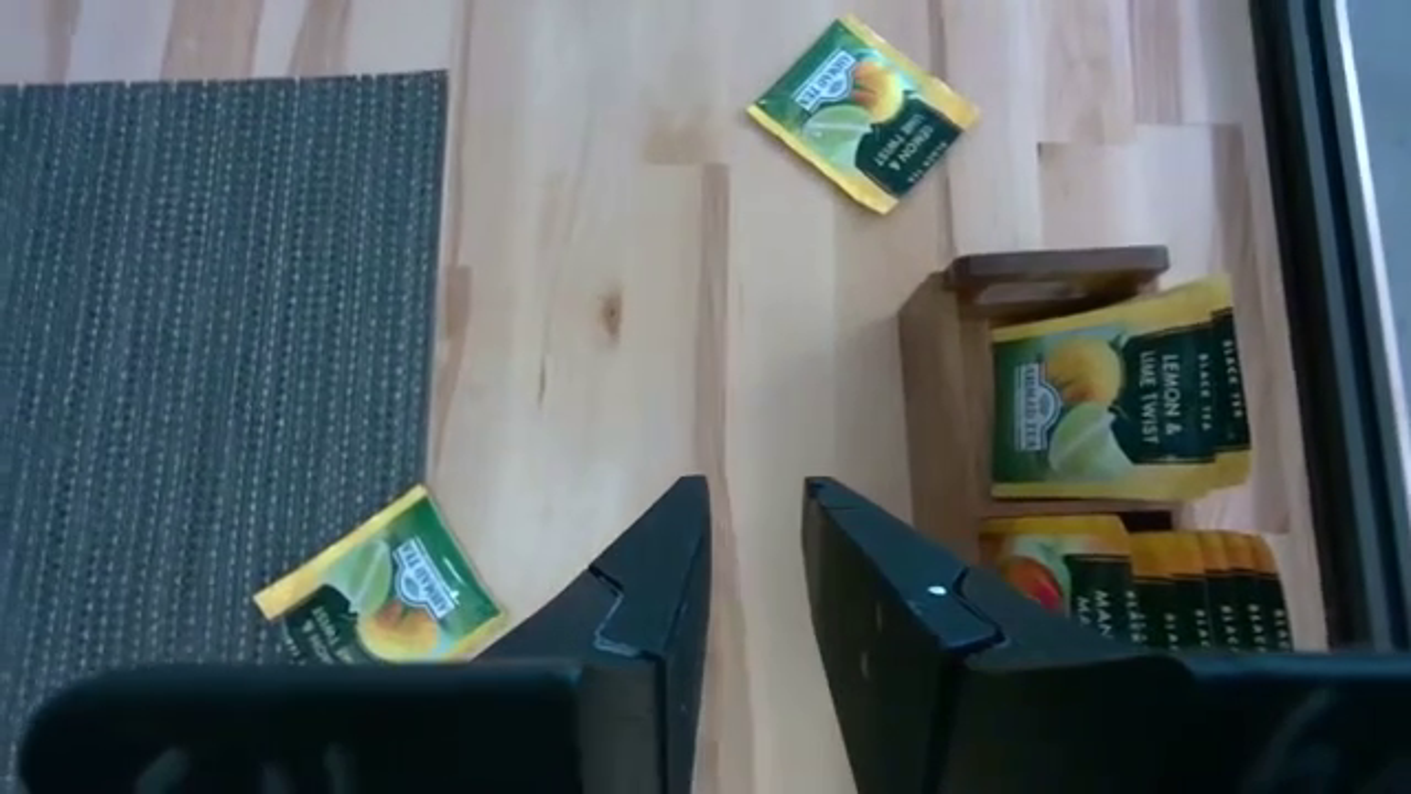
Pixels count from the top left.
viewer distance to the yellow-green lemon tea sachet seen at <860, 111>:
31 centimeters
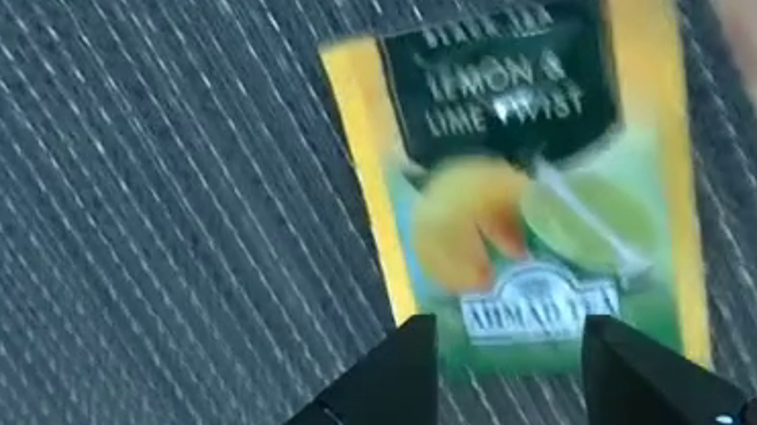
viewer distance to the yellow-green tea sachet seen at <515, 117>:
12 centimeters
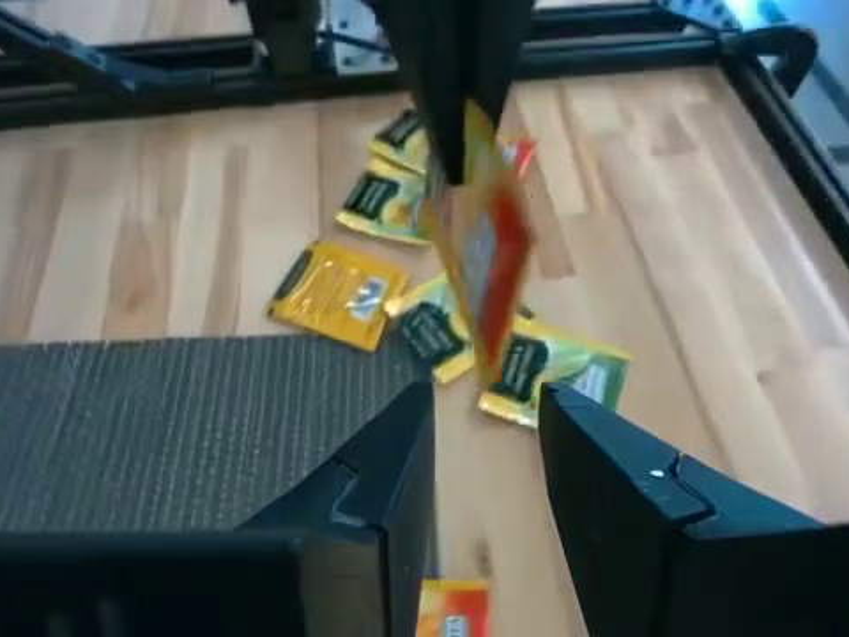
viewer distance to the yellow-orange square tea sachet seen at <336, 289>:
37 centimeters
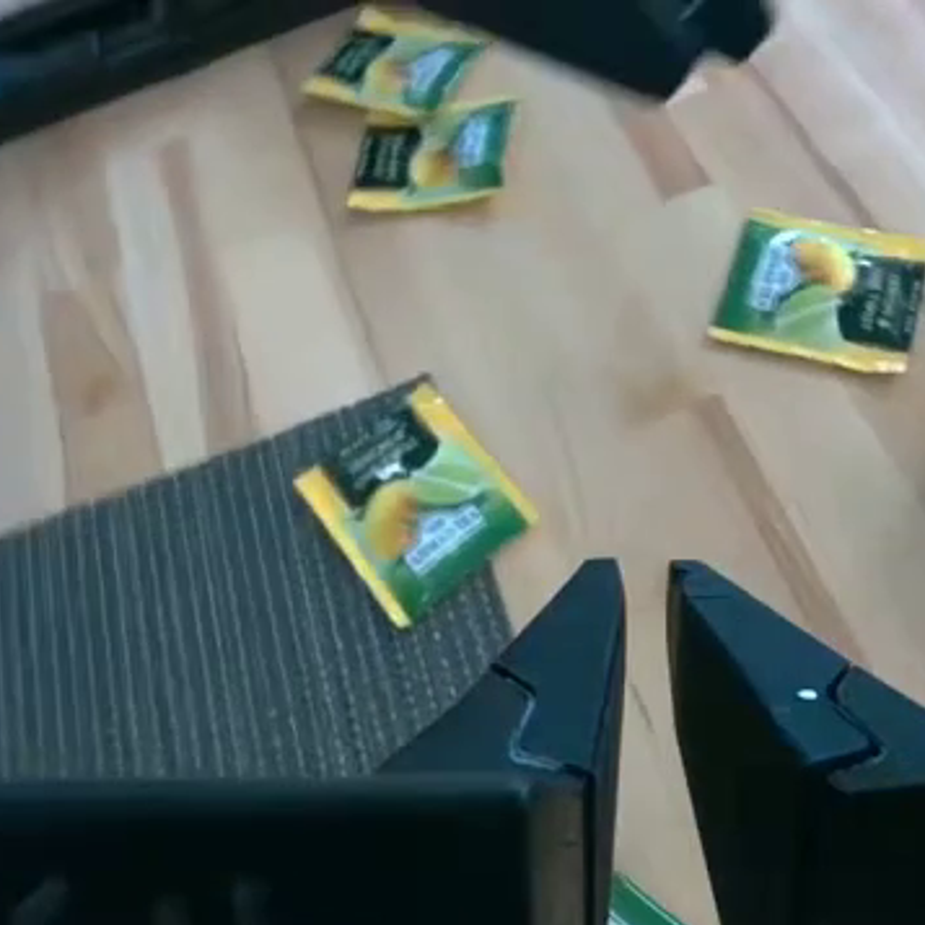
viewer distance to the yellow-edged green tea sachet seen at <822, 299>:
34 centimeters
